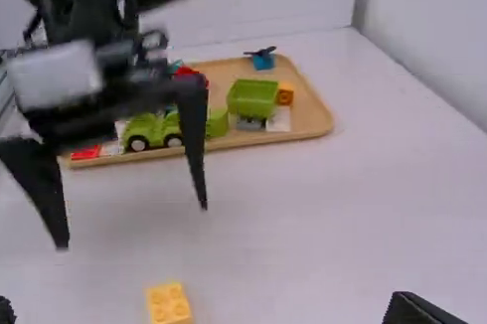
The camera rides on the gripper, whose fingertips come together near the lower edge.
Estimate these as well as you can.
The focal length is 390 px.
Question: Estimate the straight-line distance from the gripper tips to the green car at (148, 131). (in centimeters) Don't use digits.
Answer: Forty-three centimetres.

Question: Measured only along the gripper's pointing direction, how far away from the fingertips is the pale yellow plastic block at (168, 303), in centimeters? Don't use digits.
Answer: Seventeen centimetres.

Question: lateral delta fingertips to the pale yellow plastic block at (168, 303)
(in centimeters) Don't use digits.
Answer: Left by three centimetres.

